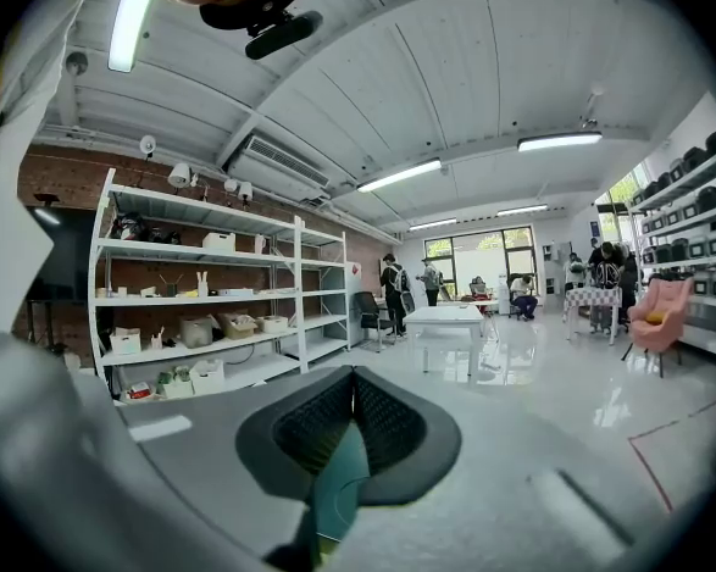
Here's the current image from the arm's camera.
Q1. Find a white table. Give the pixel, then the depth in meters.
A1. (456, 321), 1.21 m

